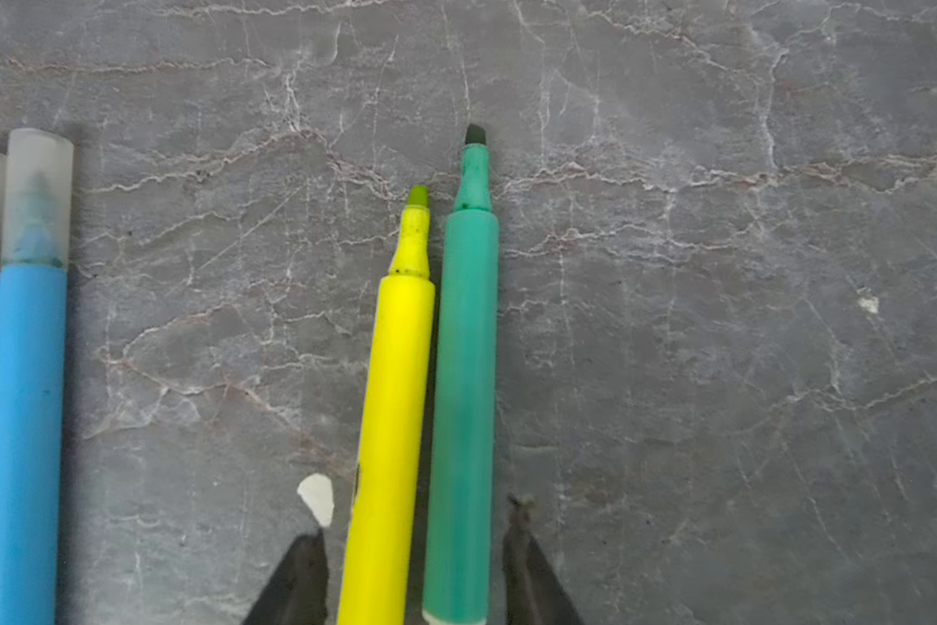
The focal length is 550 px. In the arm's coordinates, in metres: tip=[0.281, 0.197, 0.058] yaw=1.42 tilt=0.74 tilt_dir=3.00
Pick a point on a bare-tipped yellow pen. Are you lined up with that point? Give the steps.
Bare-tipped yellow pen: at (370, 614)
Going straight down, the gripper lands at: (405, 526)
Error right in the image ≈ -0.008 m
Error up in the image ≈ -0.016 m
Image right, in the arm's axes = (cos(yaw), sin(yaw)) = (cos(1.42), sin(1.42)) = (0.150, 0.989)
Image up, in the arm's axes = (-sin(yaw), cos(yaw)) = (-0.989, 0.150)
Move = error right × image right + error up × image up = -0.008 × (0.150, 0.989) + (-0.016) × (-0.989, 0.150) = (0.015, -0.010) m
Goal = tip + move = (0.281, 0.197) + (0.015, -0.010) = (0.296, 0.187) m
Length of the move = √(0.015² + (-0.010)²) = 0.018 m
Lined up (within 0.02 m)? 0.018 < 0.02, so yes
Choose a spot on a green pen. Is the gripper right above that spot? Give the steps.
Green pen: at (457, 568)
Going straight down, the gripper lands at: (405, 526)
Error right in the image ≈ 0.012 m
Error up in the image ≈ -0.007 m
Image right, in the arm's axes = (cos(yaw), sin(yaw)) = (cos(1.42), sin(1.42)) = (0.150, 0.989)
Image up, in the arm's axes = (-sin(yaw), cos(yaw)) = (-0.989, 0.150)
Move = error right × image right + error up × image up = 0.012 × (0.150, 0.989) + (-0.007) × (-0.989, 0.150) = (0.009, 0.011) m
Goal = tip + move = (0.281, 0.197) + (0.009, 0.011) = (0.290, 0.208) m
Length of the move = √(0.009² + 0.011²) = 0.014 m
Lined up (within 0.02 m)? 0.014 < 0.02, so yes
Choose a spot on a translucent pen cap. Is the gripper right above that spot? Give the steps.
Translucent pen cap: at (37, 207)
Going straight down, the gripper lands at: (405, 526)
Error right in the image ≈ -0.096 m
Error up in the image ≈ 0.074 m
Image right, in the arm's axes = (cos(yaw), sin(yaw)) = (cos(1.42), sin(1.42)) = (0.150, 0.989)
Image up, in the arm's axes = (-sin(yaw), cos(yaw)) = (-0.989, 0.150)
Move = error right × image right + error up × image up = -0.096 × (0.150, 0.989) + 0.074 × (-0.989, 0.150) = (-0.088, -0.084) m
Goal = tip + move = (0.281, 0.197) + (-0.088, -0.084) = (0.193, 0.113) m
Length of the move = √((-0.088)² + (-0.084)²) = 0.122 m
Lined up (within 0.02 m)? 0.122 ≥ 0.02, so no
